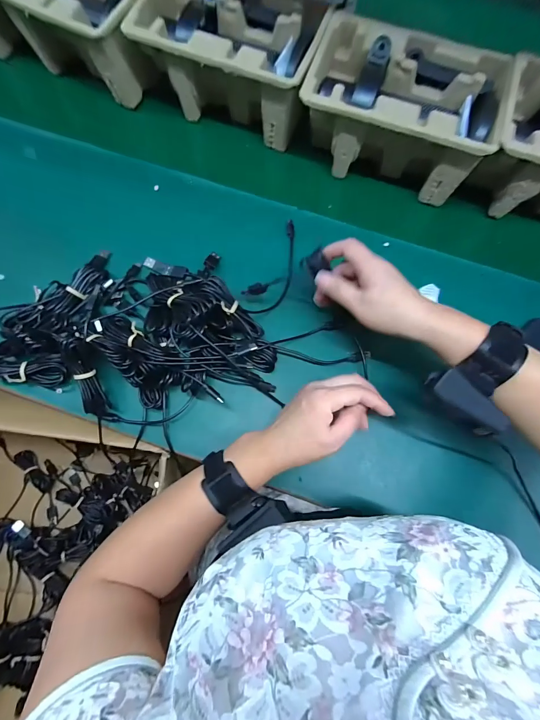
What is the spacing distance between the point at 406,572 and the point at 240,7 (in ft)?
2.021

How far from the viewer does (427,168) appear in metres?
0.458

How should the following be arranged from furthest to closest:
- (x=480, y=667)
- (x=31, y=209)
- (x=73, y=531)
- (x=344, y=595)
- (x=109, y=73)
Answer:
(x=73, y=531), (x=31, y=209), (x=109, y=73), (x=344, y=595), (x=480, y=667)

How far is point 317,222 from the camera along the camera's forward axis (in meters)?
0.458

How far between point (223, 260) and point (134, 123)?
274mm

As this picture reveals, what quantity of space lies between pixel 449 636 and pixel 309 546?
0.279 feet

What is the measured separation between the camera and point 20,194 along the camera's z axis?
1.612 ft

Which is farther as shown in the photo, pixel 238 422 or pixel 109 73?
pixel 109 73

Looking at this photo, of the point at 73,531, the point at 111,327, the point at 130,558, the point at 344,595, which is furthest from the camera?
the point at 73,531

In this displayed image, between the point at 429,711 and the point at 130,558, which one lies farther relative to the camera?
the point at 130,558

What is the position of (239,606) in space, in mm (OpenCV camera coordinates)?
(-18, 141, 194)

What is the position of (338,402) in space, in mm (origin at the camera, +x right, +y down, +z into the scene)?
(63, 39, 311)

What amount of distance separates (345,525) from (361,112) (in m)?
0.422

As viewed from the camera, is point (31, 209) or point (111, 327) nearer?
point (111, 327)

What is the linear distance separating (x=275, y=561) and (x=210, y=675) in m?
0.066

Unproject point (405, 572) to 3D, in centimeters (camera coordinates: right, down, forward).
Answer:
(8.1, 12.6, 20.2)

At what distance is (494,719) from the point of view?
0.142 meters

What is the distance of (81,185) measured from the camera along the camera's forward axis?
1.612 feet

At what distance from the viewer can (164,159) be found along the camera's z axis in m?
0.562

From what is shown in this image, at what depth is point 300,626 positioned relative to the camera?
180 millimetres

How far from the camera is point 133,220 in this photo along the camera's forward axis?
50.5cm

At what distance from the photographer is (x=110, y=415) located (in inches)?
15.02

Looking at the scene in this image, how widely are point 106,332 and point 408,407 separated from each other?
1.173ft
